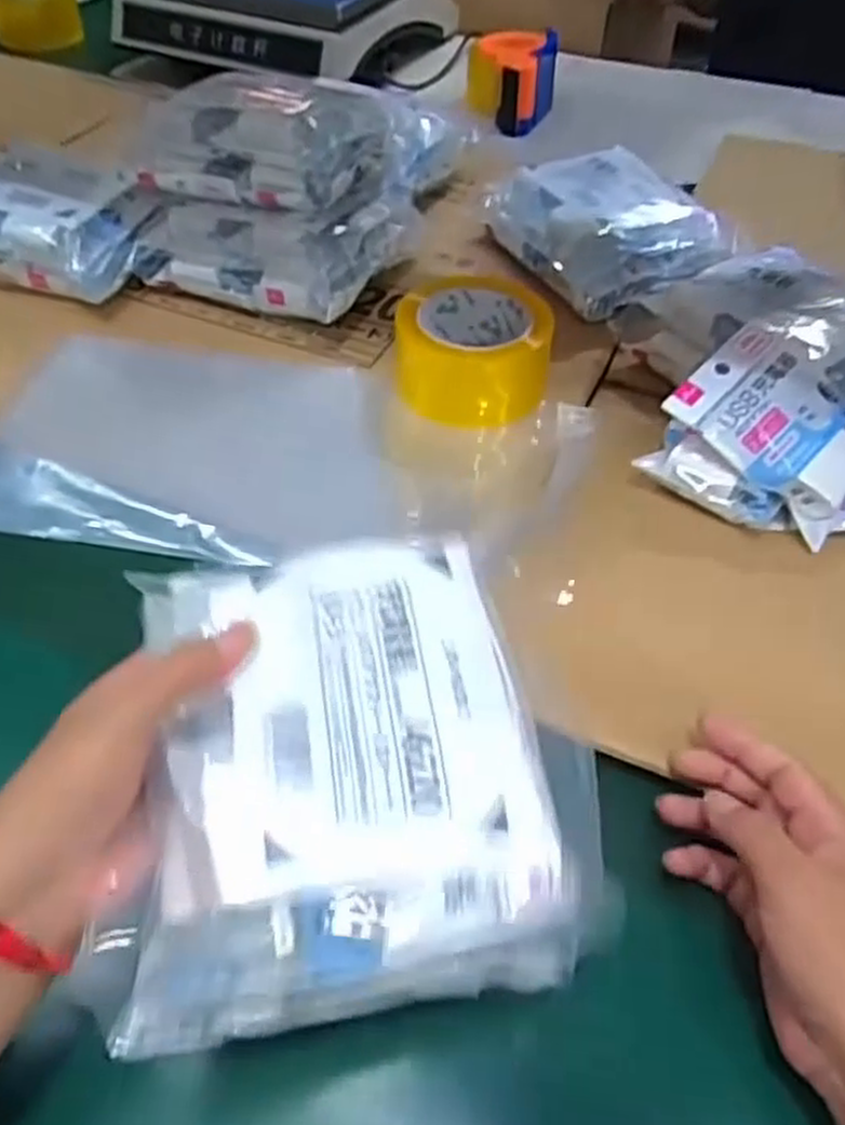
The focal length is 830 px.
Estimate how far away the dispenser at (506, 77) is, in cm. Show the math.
Endpoints: (512, 31), (512, 137)
Actual span: about 12.4 cm
Apparent span = 137 - 31 = 106 px
Distance from the camera = focal length * actual span / apparent span = 830 * 12.4 / 106 = 97.1 cm
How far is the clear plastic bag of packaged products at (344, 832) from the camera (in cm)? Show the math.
Endpoints: (86, 936), (598, 933)
Actual span: about 20.0 cm
Apparent span = sqrt((598 - 86)^2 + (936 - 933)^2) = 512 px
Distance from the camera = focal length * actual span / apparent span = 830 * 20.0 / 512 = 32.4 cm
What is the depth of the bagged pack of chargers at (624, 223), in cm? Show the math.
Endpoints: (488, 203), (732, 252)
Actual span: about 21.1 cm
Apparent span = sqrt((732 - 488)^2 + (252 - 203)^2) = 249 px
Distance from the camera = focal length * actual span / apparent span = 830 * 21.1 / 249 = 70.3 cm
